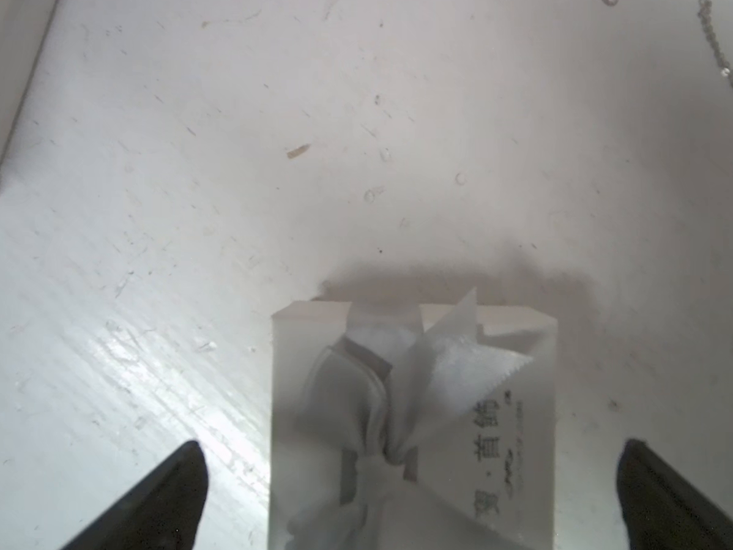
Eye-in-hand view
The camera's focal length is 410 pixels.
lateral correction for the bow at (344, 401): Left
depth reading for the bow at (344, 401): 10.2 centimetres
